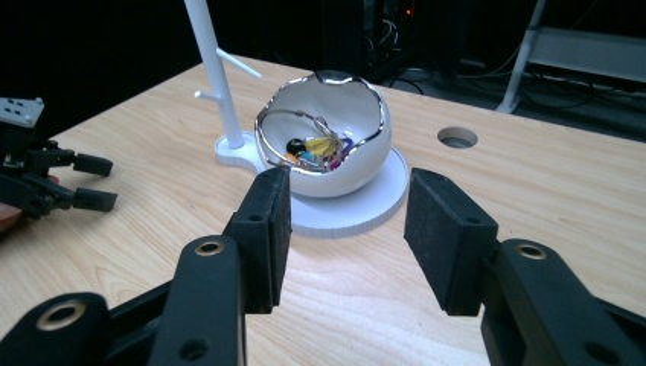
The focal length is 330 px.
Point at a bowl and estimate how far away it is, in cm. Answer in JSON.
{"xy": [323, 134], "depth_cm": 37.7}
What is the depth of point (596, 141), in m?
0.398
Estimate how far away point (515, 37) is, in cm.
171.1
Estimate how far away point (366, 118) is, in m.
0.365
